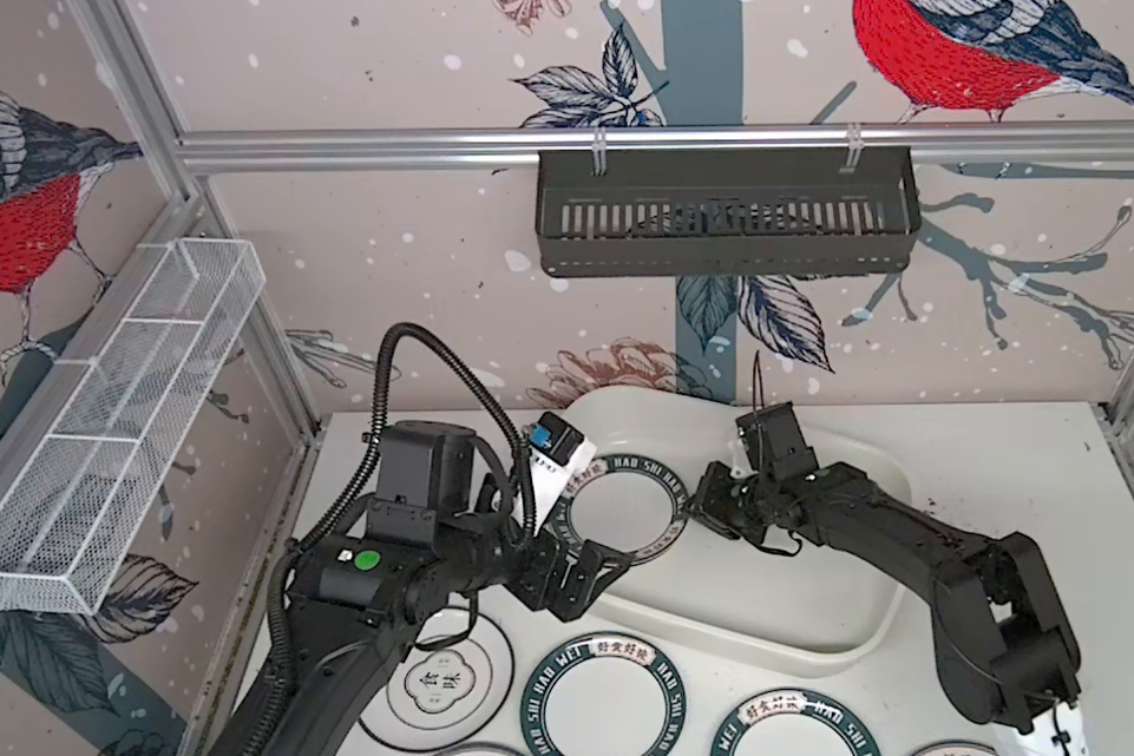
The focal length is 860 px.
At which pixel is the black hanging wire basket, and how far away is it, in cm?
(694, 209), 108.2 cm
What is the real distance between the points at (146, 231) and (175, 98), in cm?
14.5
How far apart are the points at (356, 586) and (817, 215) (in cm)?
78.2
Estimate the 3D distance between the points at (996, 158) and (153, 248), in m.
0.937
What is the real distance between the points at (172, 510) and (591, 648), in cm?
50.3
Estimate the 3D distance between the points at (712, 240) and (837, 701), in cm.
57.0
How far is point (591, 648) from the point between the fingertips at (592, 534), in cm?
25.3
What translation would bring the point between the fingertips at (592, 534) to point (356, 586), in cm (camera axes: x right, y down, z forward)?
-12.3, 1.9, -24.5
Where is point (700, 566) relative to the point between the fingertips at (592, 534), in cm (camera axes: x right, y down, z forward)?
10.6, 5.2, 25.8
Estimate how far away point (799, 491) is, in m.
0.836
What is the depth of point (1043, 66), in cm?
91.2
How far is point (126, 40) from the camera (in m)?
0.849
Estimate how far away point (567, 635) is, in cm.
100.3
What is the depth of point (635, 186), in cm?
94.7
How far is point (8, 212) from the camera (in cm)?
74.7
